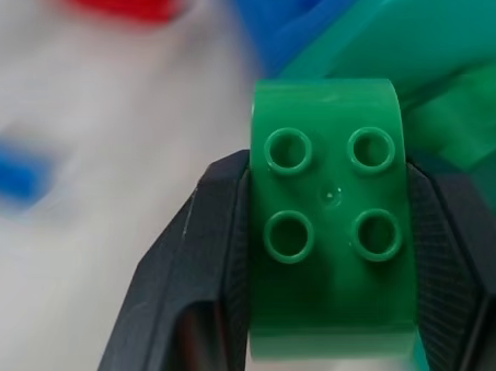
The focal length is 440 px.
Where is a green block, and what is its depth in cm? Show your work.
Location: (330, 227)
Edges: (333, 79), (333, 357)
Apparent size = 357 - 79 = 278 px
Real size: about 5.8 cm
Distance = focal length * real size / apparent size = 440 * 5.8 / 278 = 9.2 cm
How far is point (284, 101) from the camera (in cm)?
9.4
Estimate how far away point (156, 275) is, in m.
0.061
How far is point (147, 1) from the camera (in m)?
0.213
